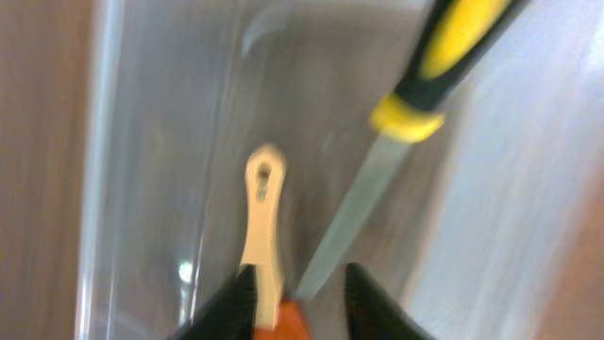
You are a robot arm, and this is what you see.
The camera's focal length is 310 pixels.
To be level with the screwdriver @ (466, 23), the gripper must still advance 4cm.
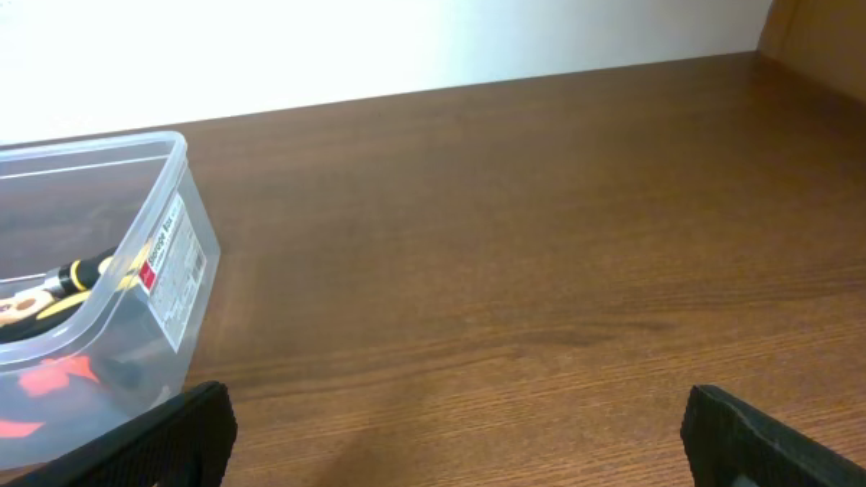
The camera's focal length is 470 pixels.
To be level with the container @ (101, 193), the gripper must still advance 24cm.
